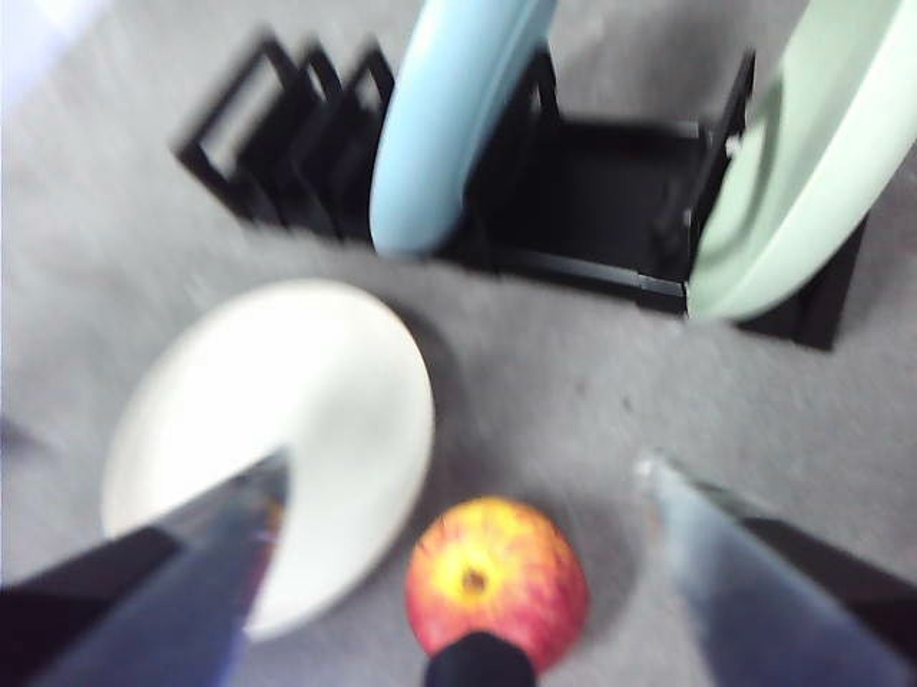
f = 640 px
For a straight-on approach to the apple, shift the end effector 1 cm to the right and 10 cm down.
